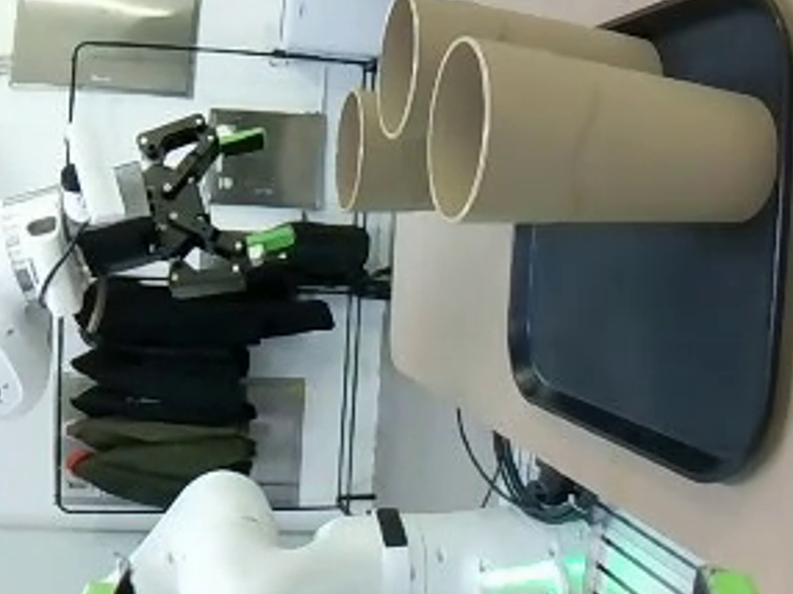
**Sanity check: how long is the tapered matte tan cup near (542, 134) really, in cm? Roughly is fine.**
roughly 17 centimetres

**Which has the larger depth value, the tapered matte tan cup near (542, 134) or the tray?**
the tray

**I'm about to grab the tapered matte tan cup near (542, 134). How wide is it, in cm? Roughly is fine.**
roughly 7 centimetres

